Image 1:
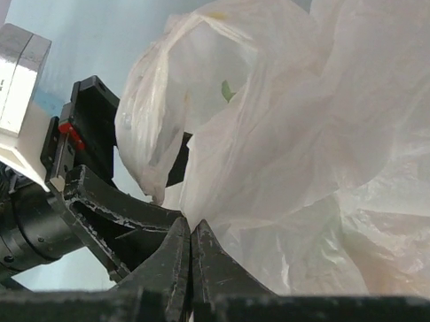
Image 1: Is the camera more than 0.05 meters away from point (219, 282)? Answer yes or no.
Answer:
yes
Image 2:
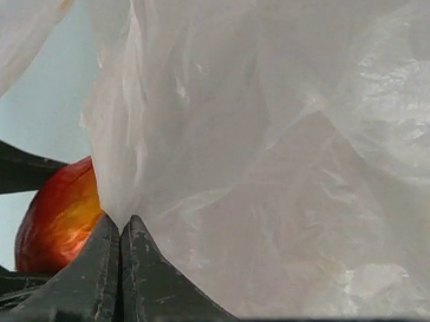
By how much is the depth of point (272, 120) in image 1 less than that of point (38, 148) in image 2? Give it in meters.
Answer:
0.246
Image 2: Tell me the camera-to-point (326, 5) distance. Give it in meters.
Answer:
0.306
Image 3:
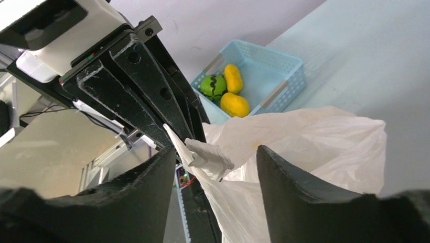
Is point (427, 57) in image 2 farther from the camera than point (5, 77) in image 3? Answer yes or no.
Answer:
no
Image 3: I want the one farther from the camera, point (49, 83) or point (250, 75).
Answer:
point (250, 75)
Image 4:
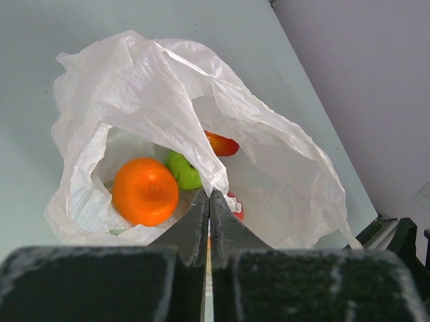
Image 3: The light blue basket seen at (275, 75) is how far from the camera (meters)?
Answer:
0.634
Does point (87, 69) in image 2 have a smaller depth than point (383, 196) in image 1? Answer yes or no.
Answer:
no
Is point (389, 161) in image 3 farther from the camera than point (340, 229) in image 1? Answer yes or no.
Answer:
yes
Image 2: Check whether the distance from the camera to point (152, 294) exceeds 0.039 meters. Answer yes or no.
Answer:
yes
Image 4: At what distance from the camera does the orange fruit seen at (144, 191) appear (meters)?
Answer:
0.339
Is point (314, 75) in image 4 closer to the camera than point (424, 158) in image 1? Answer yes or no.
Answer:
no
